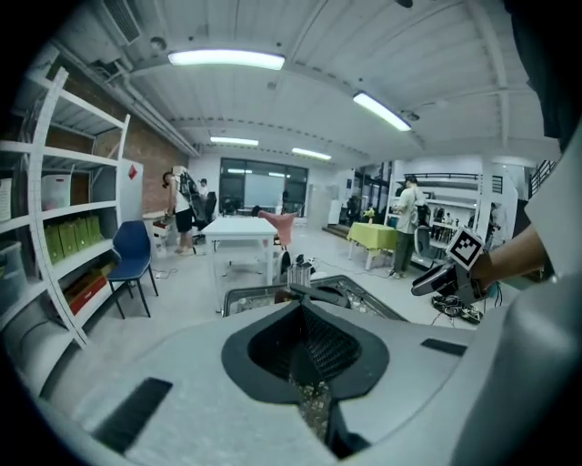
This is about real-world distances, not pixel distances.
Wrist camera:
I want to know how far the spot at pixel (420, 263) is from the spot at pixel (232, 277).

11.5 ft

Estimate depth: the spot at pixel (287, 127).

9.5 ft

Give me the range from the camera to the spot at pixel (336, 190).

17.6 ft

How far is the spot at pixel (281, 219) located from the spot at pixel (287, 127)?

8.2 ft

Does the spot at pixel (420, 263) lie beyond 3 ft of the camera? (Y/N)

Y

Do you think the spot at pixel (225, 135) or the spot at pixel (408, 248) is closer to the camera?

the spot at pixel (408, 248)

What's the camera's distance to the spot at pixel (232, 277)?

5.7 ft

